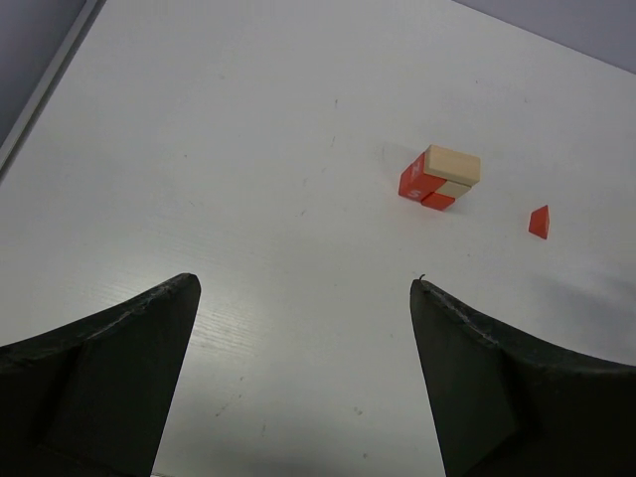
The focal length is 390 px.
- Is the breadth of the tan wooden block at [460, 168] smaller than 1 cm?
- Nope.
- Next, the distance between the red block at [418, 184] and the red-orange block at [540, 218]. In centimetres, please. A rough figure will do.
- 19 cm or so.
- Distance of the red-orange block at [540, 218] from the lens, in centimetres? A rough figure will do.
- Roughly 50 cm from the viewpoint.
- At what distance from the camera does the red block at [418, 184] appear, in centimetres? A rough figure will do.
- The camera is 44 cm from the red block at [418, 184].
